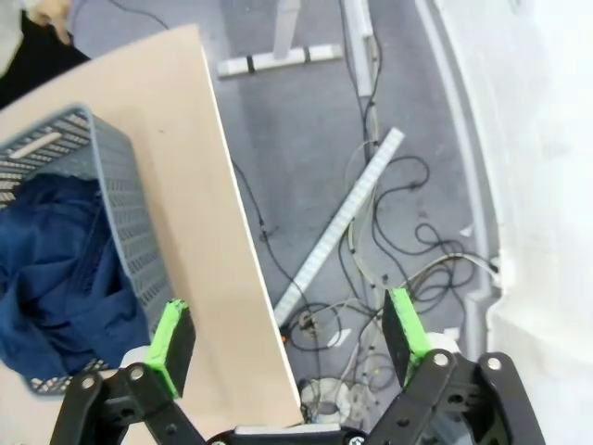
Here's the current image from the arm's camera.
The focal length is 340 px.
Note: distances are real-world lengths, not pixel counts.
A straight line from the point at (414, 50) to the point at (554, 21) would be 0.71 m long.
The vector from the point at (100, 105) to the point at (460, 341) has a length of 1.66 m.
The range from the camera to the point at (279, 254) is 1.33 m.
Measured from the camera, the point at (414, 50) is 1.30 m away.
